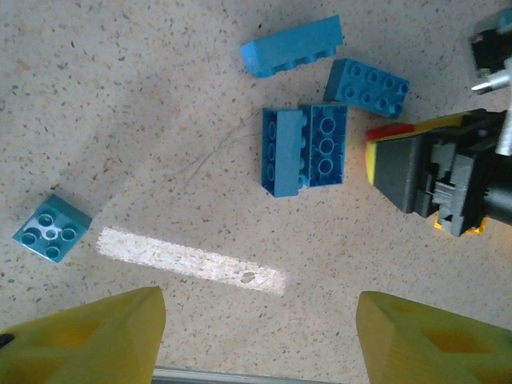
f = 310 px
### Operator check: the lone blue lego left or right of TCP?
Left.

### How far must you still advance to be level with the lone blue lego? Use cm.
9.8 centimeters.

